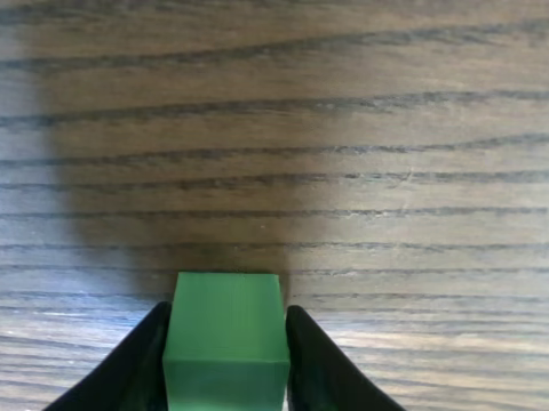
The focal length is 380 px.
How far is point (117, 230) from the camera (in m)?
0.09
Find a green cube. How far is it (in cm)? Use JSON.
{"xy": [227, 353], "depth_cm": 7.5}
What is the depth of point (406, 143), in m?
0.08
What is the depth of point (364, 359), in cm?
11.4
